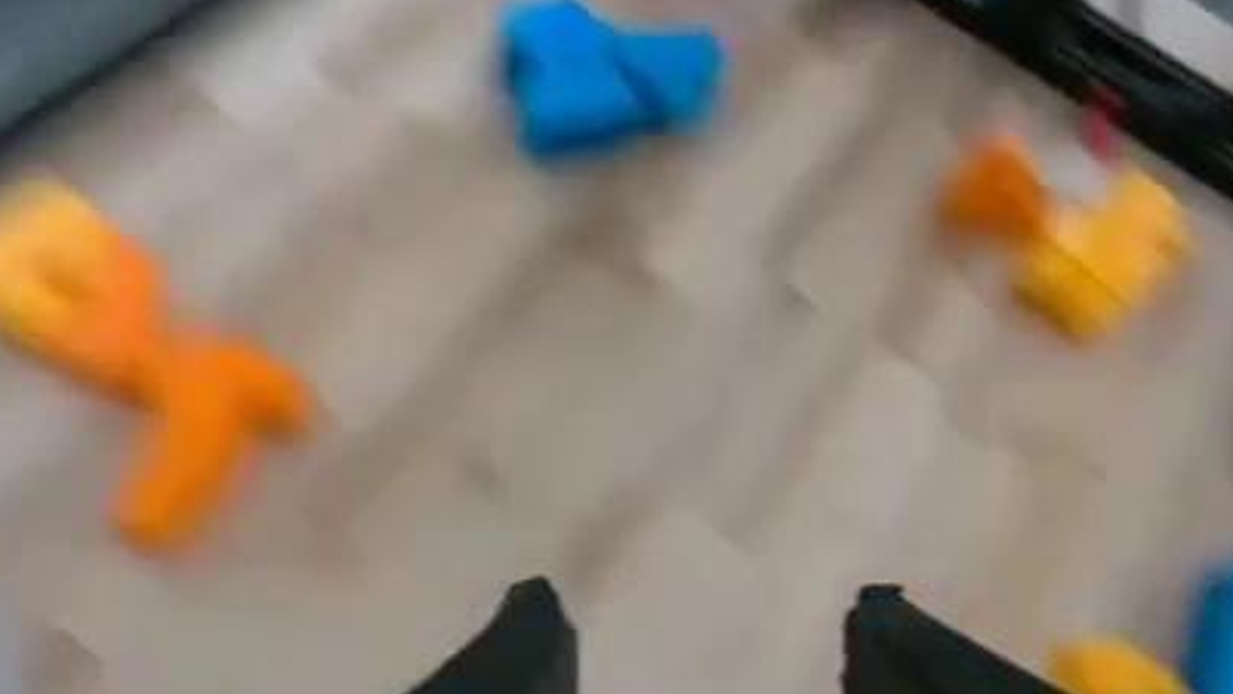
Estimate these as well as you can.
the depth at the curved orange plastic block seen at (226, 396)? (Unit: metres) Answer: 0.428 metres
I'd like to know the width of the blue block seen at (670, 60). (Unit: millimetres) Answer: 53 millimetres
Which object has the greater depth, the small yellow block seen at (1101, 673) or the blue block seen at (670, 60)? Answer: the blue block
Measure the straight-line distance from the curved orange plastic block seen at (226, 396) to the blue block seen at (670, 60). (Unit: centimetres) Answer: 31.8 centimetres
